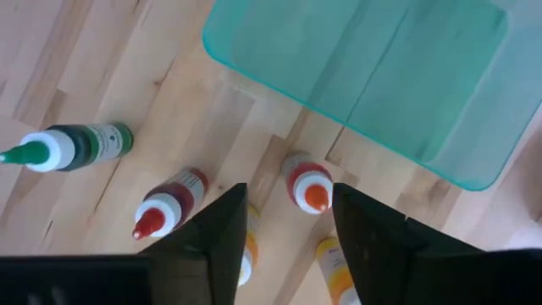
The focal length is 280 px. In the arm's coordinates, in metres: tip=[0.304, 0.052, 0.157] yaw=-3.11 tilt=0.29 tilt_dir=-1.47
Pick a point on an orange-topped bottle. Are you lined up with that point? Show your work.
Orange-topped bottle: at (309, 182)
Spot straight below the gripper: (283, 158)
Gap right in the image: about 0.015 m
Gap up in the image: about -0.006 m
Image right, in the arm's axes = (cos(yaw), sin(yaw)) = (cos(-3.11), sin(-3.11)) = (-1.000, -0.032)
Image up, in the arm's axes = (-sin(yaw), cos(yaw)) = (0.032, -1.000)
Move = gap right * image right + gap up * image up = 0.015 * (-1.000, -0.032) + (-0.006) * (0.032, -1.000) = (-0.015, 0.006) m
New position = tip + move = (0.304, 0.052) + (-0.015, 0.006) = (0.289, 0.058) m
Length of the move = sqrt((-0.015)^2 + 0.006^2) = 0.016 m
Lined up (within 0.02 m)? 0.016 < 0.02, so yes
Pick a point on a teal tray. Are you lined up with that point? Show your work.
Teal tray: at (418, 69)
Spot straight below the gripper: (283, 158)
Gap right in the image: about 0.133 m
Gap up in the image: about 0.089 m
Image right, in the arm's axes = (cos(yaw), sin(yaw)) = (cos(-3.11), sin(-3.11)) = (-1.000, -0.032)
Image up, in the arm's axes = (-sin(yaw), cos(yaw)) = (0.032, -1.000)
Move = gap right * image right + gap up * image up = 0.133 * (-1.000, -0.032) + 0.089 * (0.032, -1.000) = (-0.130, -0.093) m
New position = tip + move = (0.304, 0.052) + (-0.130, -0.093) = (0.174, -0.041) m
Length of the move = sqrt((-0.130)^2 + (-0.093)^2) = 0.160 m
Lined up (within 0.02 m)? 0.160 >= 0.02, so no
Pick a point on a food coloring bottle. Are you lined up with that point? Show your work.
Food coloring bottle: at (66, 147)
Spot straight below the gripper: (283, 158)
Gap right in the image: about -0.150 m
Gap up in the image: about 0.016 m
Image right, in the arm's axes = (cos(yaw), sin(yaw)) = (cos(-3.11), sin(-3.11)) = (-1.000, -0.032)
Image up, in the arm's axes = (-sin(yaw), cos(yaw)) = (0.032, -1.000)
Move = gap right * image right + gap up * image up = -0.150 * (-1.000, -0.032) + 0.016 * (0.032, -1.000) = (0.151, -0.011) m
New position = tip + move = (0.304, 0.052) + (0.151, -0.011) = (0.455, 0.041) m
Length of the move = sqrt(0.151^2 + (-0.011)^2) = 0.151 m
Lined up (within 0.02 m)? 0.151 >= 0.02, so no
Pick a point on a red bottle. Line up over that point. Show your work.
Red bottle: at (166, 207)
Spot straight below the gripper: (283, 158)
Gap right in the image: about -0.081 m
Gap up in the image: about -0.023 m
Image right, in the arm's axes = (cos(yaw), sin(yaw)) = (cos(-3.11), sin(-3.11)) = (-1.000, -0.032)
Image up, in the arm's axes = (-sin(yaw), cos(yaw)) = (0.032, -1.000)
Move = gap right * image right + gap up * image up = -0.081 * (-1.000, -0.032) + (-0.023) * (0.032, -1.000) = (0.080, 0.026) m
New position = tip + move = (0.304, 0.052) + (0.080, 0.026) = (0.384, 0.078) m
Length of the move = sqrt(0.080^2 + 0.026^2) = 0.084 m
Lined up before the move (within 0.02 m)? 0.084 >= 0.02, so no
